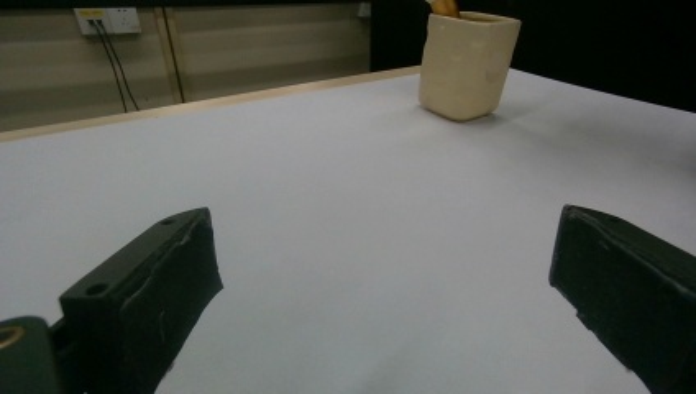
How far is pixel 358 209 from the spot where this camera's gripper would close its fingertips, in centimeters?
15.3

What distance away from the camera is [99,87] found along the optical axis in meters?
1.232

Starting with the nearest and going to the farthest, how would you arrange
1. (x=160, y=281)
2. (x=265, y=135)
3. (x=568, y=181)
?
(x=160, y=281) < (x=568, y=181) < (x=265, y=135)

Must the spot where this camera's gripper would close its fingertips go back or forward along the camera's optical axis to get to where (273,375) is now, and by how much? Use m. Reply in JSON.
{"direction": "forward", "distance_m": 0.045}

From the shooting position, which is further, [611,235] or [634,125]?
[634,125]

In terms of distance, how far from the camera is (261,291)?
198mm

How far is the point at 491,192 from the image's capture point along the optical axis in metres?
0.295

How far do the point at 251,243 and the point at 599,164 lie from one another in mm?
337

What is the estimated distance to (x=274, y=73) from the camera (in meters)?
1.600

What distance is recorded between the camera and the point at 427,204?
0.907 feet

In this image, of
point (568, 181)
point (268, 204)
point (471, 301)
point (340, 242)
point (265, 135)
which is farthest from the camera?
point (265, 135)

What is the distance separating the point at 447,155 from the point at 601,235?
28.1 cm

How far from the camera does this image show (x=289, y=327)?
179mm

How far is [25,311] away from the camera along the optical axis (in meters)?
0.180

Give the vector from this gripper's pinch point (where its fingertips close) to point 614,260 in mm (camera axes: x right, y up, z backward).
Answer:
(46, -6, 40)

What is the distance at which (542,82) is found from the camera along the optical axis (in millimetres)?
585

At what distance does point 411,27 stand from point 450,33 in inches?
38.13

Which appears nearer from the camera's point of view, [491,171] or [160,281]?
[160,281]

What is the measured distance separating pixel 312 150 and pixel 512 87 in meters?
0.381

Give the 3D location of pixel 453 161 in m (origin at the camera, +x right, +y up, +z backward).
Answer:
(0.100, 0.034, -0.338)

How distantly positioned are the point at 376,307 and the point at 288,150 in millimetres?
197

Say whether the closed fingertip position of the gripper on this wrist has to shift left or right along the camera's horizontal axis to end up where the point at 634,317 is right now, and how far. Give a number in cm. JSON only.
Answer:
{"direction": "right", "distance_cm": 4.7}

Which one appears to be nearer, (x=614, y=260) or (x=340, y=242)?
(x=614, y=260)

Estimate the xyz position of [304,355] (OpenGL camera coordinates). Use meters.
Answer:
(-0.021, -0.074, -0.167)

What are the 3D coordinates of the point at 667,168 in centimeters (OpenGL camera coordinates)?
(31.4, 2.9, -34.8)

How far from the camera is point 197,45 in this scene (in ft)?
4.497

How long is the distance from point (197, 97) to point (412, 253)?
4.841 feet
